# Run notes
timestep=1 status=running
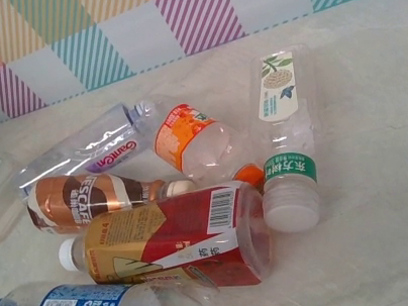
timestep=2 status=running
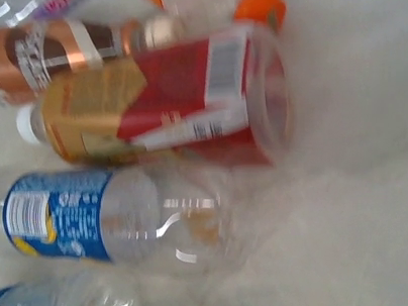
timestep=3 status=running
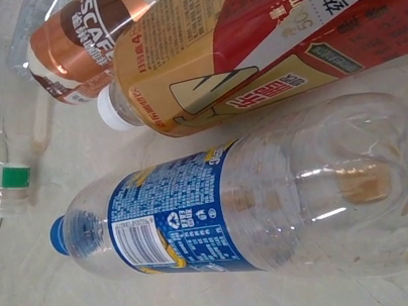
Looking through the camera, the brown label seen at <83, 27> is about 23.3 cm away.
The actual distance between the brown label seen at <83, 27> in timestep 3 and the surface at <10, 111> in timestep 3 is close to 16.7 cm.
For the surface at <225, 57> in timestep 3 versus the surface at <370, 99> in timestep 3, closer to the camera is the surface at <370, 99> in timestep 3.
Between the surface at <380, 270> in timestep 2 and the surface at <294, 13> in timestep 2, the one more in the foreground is the surface at <380, 270> in timestep 2.
